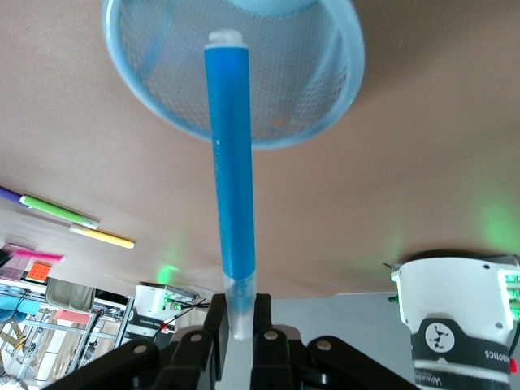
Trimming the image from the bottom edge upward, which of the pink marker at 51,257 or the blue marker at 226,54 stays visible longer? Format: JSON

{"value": "the blue marker"}

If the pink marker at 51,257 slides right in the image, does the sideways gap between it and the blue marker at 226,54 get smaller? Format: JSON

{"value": "yes"}

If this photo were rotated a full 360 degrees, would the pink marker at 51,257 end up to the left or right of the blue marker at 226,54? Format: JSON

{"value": "left"}

